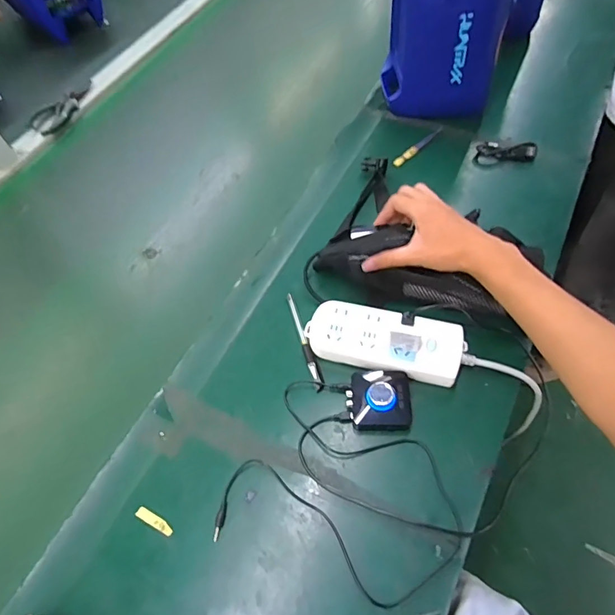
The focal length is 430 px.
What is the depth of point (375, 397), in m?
0.486
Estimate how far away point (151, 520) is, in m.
0.465
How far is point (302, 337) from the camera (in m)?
0.551
